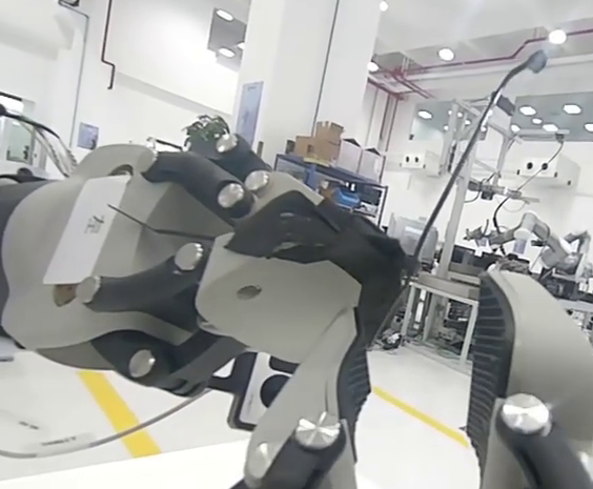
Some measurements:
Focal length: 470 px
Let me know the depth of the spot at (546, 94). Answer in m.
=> 6.45 m
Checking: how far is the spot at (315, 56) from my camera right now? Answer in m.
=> 5.31 m
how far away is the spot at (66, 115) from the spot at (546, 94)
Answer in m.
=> 6.45 m
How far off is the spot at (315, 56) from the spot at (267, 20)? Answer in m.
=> 0.56 m
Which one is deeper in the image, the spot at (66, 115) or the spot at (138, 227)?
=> the spot at (66, 115)
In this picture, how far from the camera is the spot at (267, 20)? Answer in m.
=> 5.35 m
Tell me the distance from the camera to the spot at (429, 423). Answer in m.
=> 2.52 m
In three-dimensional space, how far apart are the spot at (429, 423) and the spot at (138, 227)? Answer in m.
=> 2.70 m
